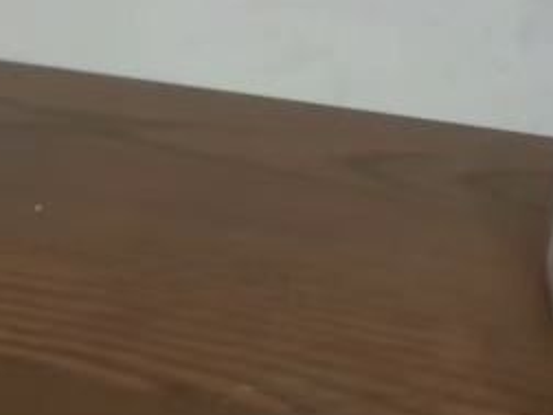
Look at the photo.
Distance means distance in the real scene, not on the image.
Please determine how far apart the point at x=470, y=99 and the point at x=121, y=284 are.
Roughly 13.4 in.
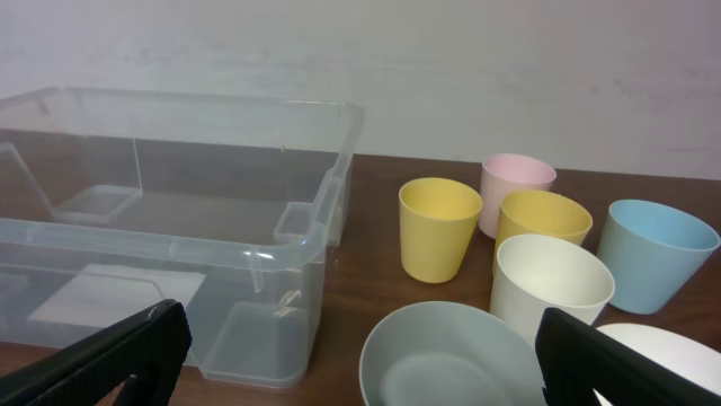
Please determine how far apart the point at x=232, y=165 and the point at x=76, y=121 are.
Roughly 7.7 in.
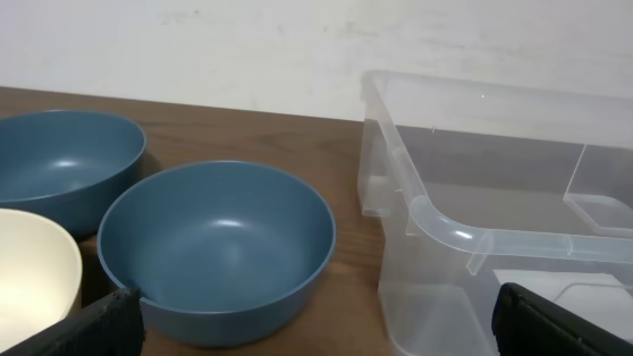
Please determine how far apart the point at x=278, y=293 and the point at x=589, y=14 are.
Roughly 23.1 in.
